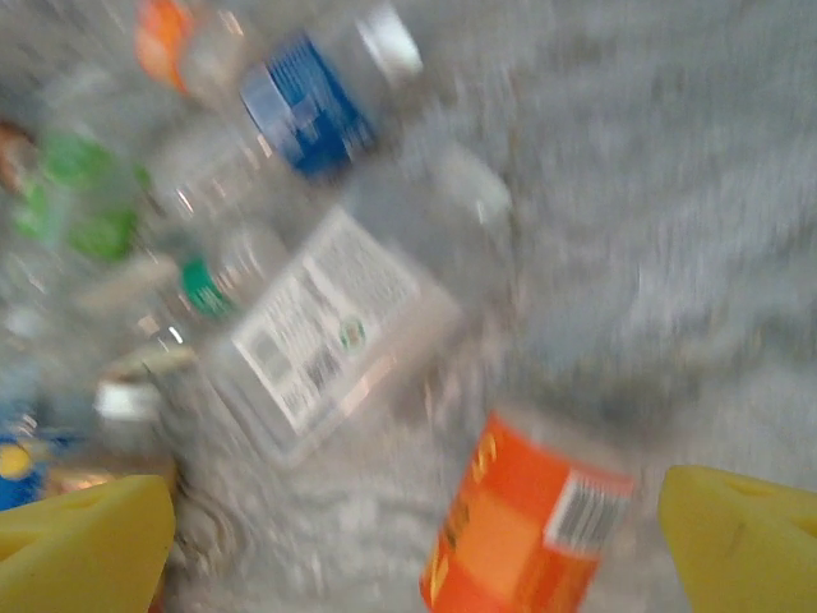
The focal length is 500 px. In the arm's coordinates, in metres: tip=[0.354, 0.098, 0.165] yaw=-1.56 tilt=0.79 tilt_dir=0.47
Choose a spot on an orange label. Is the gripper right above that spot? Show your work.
Orange label: at (534, 514)
Going straight down, the gripper lands at: (520, 466)
Error right in the picture ~ 0.004 m
Error up in the picture ~ -0.015 m
Picture right, in the arm's axes = (cos(yaw), sin(yaw)) = (cos(-1.56), sin(-1.56)) = (0.011, -1.000)
Picture up, in the arm's axes = (-sin(yaw), cos(yaw)) = (1.000, 0.011)
Move = error right * picture right + error up * picture up = 0.004 * (0.011, -1.000) + (-0.015) * (1.000, 0.011) = (-0.015, -0.004) m
Target = tip + move = (0.354, 0.098) + (-0.015, -0.004) = (0.339, 0.094) m
Distance to move = sqrt((-0.015)**2 + (-0.004)**2) = 0.016 m
Lined up (within 0.02 m)? 0.016 < 0.02, so yes
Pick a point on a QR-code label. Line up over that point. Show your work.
QR-code label: at (589, 511)
Going straight down, the gripper lands at: (520, 466)
Error right in the picture ~ 0.021 m
Error up in the picture ~ -0.014 m
Picture right, in the arm's axes = (cos(yaw), sin(yaw)) = (cos(-1.56), sin(-1.56)) = (0.011, -1.000)
Picture up, in the arm's axes = (-sin(yaw), cos(yaw)) = (1.000, 0.011)
Move = error right * picture right + error up * picture up = 0.021 * (0.011, -1.000) + (-0.014) * (1.000, 0.011) = (-0.014, -0.021) m
Target = tip + move = (0.354, 0.098) + (-0.014, -0.021) = (0.340, 0.077) m
Distance to move = sqrt((-0.014)**2 + (-0.021)**2) = 0.025 m
Already lined up (within 0.02 m)? 0.025 >= 0.02, so no
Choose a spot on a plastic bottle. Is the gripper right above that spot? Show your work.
Plastic bottle: at (401, 261)
Going straight down, the gripper lands at: (520, 466)
Error right in the picture ~ -0.047 m
Error up in the picture ~ 0.085 m
Picture right, in the arm's axes = (cos(yaw), sin(yaw)) = (cos(-1.56), sin(-1.56)) = (0.011, -1.000)
Picture up, in the arm's axes = (-sin(yaw), cos(yaw)) = (1.000, 0.011)
Move = error right * picture right + error up * picture up = -0.047 * (0.011, -1.000) + 0.085 * (1.000, 0.011) = (0.084, 0.048) m
Target = tip + move = (0.354, 0.098) + (0.084, 0.048) = (0.438, 0.146) m
Distance to move = sqrt(0.084**2 + 0.048**2) = 0.097 m
Lined up (within 0.02 m)? 0.097 >= 0.02, so no
